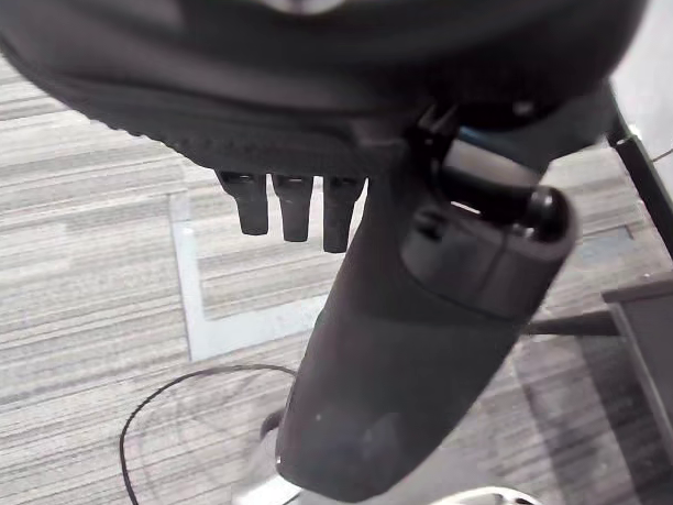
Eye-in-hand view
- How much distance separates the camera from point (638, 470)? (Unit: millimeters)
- Maybe 661 mm.
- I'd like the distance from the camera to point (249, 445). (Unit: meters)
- Approximately 0.558 m.
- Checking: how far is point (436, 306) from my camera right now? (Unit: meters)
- 0.069 m from the camera.
